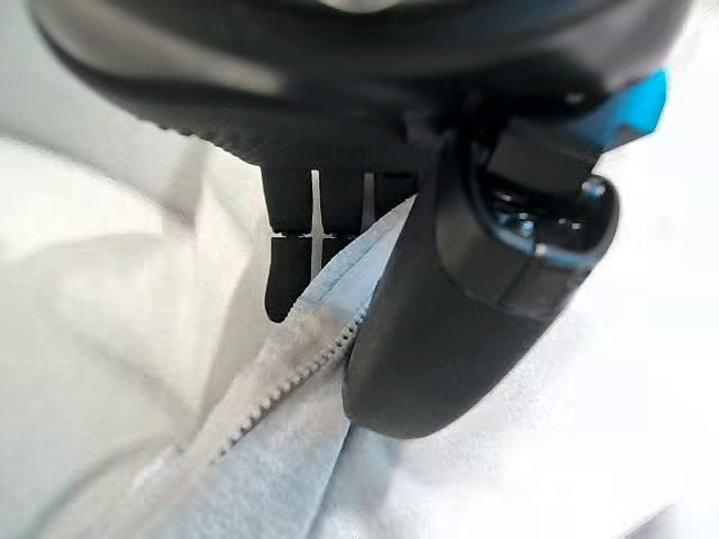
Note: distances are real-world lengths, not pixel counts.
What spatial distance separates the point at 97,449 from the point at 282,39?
19.0 centimetres

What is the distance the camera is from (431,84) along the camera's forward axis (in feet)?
0.169

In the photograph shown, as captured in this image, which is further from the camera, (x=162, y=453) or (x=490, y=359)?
(x=162, y=453)

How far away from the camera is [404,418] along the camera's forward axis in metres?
0.084

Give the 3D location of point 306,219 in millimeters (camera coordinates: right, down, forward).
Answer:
(-24, -22, 120)

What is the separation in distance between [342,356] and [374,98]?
63 mm

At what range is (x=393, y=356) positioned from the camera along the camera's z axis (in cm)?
7.4

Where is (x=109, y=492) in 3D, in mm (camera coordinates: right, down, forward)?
(-115, 90, 146)

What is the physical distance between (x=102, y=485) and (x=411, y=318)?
16.9 centimetres

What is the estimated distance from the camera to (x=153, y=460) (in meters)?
0.152

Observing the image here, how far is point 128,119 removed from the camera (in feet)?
0.772

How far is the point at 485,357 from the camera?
6.5 centimetres

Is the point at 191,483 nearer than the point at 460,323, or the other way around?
the point at 460,323

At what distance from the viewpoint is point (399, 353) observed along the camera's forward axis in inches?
2.86

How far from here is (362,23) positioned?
42 millimetres

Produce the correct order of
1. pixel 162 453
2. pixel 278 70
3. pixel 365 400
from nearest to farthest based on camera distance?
pixel 278 70 < pixel 365 400 < pixel 162 453

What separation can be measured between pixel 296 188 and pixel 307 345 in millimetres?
53

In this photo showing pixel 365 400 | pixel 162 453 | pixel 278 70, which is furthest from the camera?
pixel 162 453

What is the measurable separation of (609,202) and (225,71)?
0.198 ft

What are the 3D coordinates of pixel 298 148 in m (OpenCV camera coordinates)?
(-0.016, -0.027, 0.070)

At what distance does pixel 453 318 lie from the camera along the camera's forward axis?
62 mm

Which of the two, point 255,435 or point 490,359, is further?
point 255,435

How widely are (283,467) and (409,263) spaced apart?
72 mm
